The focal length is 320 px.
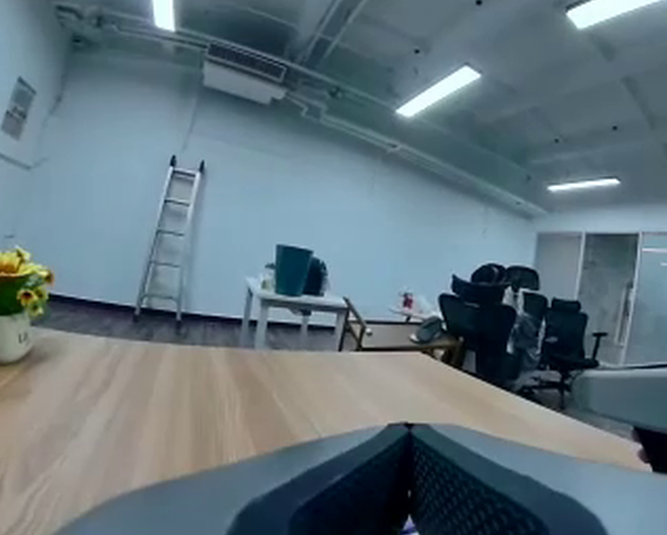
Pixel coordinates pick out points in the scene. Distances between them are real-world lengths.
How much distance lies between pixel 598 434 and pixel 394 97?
15.403ft

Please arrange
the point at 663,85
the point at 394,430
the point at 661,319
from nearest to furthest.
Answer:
the point at 394,430 → the point at 663,85 → the point at 661,319

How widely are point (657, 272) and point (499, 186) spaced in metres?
3.04

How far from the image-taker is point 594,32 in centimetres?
198.8

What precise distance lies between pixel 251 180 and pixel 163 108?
1366mm

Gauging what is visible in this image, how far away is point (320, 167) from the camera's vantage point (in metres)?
4.17

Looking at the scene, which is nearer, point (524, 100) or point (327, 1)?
point (327, 1)

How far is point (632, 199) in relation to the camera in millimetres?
3882

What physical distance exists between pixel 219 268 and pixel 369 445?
393.8 centimetres

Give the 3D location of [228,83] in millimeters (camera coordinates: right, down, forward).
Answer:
(-1270, -2080, 3377)

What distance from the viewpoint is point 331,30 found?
3.08 metres

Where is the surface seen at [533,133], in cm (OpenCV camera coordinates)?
(316.7, -223.9, 425.4)

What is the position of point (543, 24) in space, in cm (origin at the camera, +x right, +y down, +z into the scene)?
(190.2, -241.4, 216.8)

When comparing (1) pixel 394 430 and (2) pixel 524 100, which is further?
(2) pixel 524 100

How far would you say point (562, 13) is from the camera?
1949 mm

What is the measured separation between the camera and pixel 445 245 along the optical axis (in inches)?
193.32

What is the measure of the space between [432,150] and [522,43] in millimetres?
2024

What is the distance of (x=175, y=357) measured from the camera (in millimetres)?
639

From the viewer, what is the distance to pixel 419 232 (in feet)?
15.52

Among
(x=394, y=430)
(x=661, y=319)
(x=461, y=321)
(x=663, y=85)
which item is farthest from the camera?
(x=661, y=319)

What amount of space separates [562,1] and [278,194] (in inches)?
145.52

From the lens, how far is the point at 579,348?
2580 millimetres
